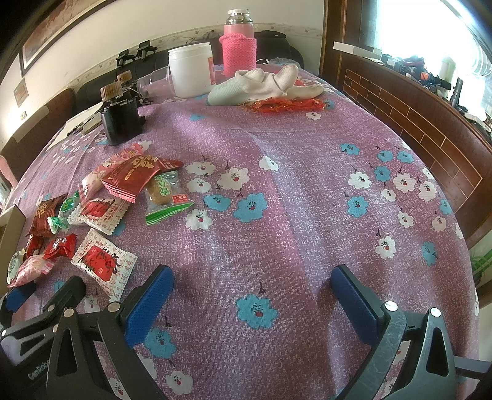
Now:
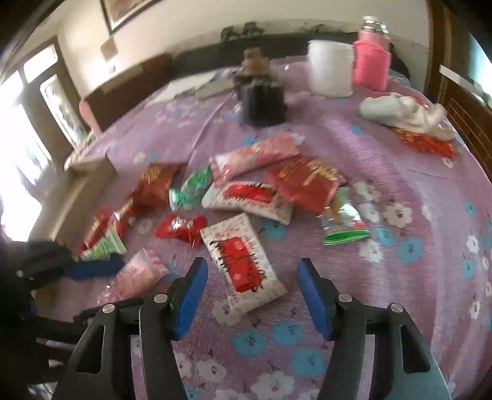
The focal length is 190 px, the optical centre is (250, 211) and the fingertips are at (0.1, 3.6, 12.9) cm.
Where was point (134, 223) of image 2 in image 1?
[37, 254]
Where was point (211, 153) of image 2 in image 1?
[82, 179]
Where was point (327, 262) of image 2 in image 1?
[157, 242]
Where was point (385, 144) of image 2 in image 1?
[226, 120]
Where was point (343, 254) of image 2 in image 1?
[171, 231]
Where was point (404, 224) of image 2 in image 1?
[241, 184]
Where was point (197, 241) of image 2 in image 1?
[71, 254]
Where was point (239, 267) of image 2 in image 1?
[99, 263]
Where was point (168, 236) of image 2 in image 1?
[51, 256]
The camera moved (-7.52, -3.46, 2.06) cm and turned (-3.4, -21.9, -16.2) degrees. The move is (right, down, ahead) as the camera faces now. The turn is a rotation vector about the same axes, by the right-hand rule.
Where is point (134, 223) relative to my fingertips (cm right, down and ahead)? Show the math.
Match in image 1: (37, 254)
Lens distortion: too large to triangulate
Depth by eye ≈ 17.9 cm
Right of the camera ≈ -12.6 cm
Down from the camera ≈ 1.3 cm
Offset = (right, down, depth) - fingertips = (-12.6, 1.3, 17.9) - (0.1, 3.6, 12.9) = (-12.7, -2.3, 5.0) cm
Between the fingers? no
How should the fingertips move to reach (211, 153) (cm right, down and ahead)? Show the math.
Match in image 1: (82, 179)
Lens distortion: too large to triangulate
Depth by eye ≈ 21.9 cm
Right of the camera ≈ -4.7 cm
Down from the camera ≈ -7.1 cm
Offset = (right, down, depth) - fingertips = (-4.7, -7.1, 21.9) - (0.1, 3.6, 12.9) = (-4.8, -10.7, 9.0) cm
Between the fingers? no
